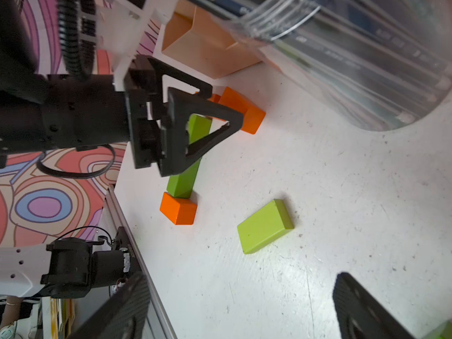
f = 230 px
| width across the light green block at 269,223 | 3.2 cm |
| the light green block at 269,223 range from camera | 22.7 cm |
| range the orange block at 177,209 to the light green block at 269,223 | 16.0 cm |
